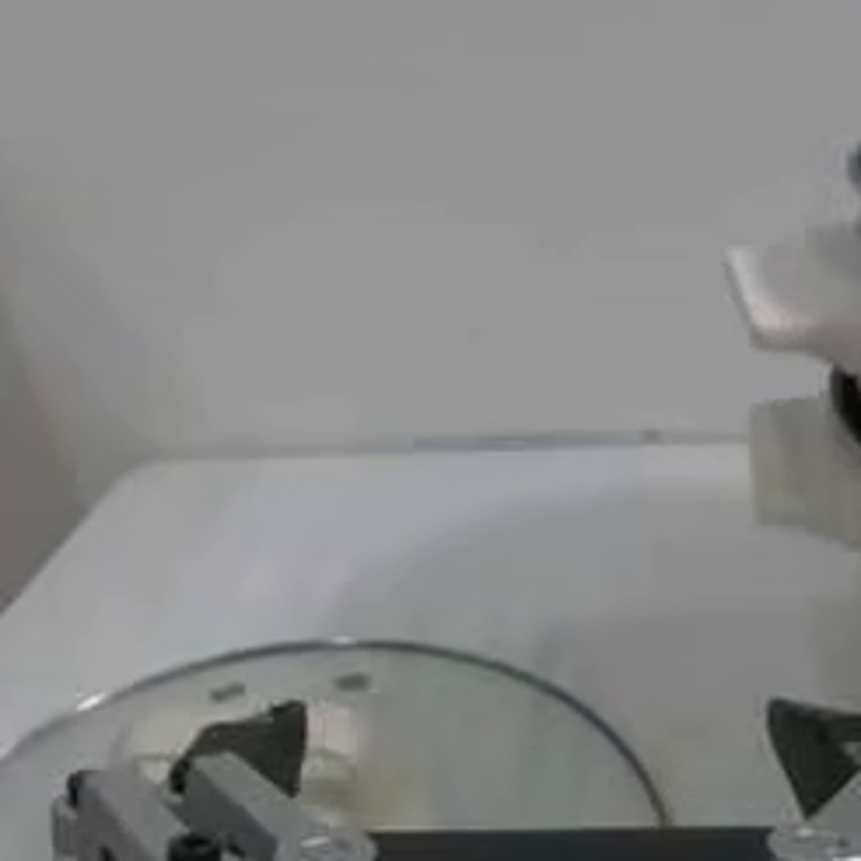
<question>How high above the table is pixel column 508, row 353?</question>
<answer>58 millimetres</answer>
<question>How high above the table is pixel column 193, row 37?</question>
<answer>250 millimetres</answer>
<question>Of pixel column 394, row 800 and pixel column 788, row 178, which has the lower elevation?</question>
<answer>pixel column 394, row 800</answer>
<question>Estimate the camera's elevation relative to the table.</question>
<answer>295 millimetres</answer>
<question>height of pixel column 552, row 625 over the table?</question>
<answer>0 millimetres</answer>
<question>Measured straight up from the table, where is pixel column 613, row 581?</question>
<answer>0 millimetres</answer>
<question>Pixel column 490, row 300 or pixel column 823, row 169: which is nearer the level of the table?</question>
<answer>pixel column 490, row 300</answer>
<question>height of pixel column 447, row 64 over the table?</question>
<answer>226 millimetres</answer>
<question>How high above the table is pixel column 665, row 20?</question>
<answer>240 millimetres</answer>
